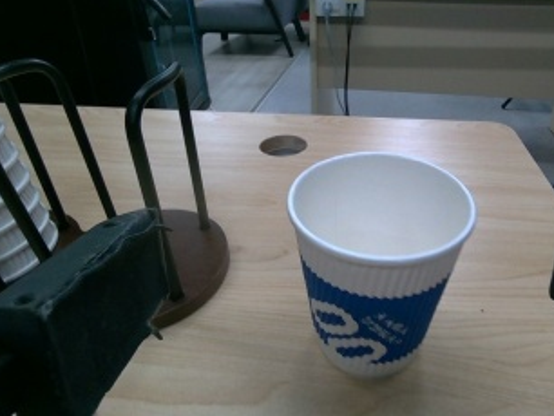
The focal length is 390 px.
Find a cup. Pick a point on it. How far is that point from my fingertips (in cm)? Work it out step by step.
Where the fingertips would meet: pixel (355, 221), depth ≈ 11.2 cm
Cup: pixel (382, 208), depth ≈ 21.1 cm
Ahead = object depth - fingertip depth = 21.1 - 11.2 = 9.9 cm
Right of the fingertips ≈ 2.2 cm
Down from the fingertips ≈ -0.1 cm
Total distance = √(ahead² + right² + down²) = √(9.9² + 2.2² + (-0.1)²) = 10.1 cm
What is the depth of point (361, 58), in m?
1.467
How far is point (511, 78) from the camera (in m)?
1.435
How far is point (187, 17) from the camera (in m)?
1.807
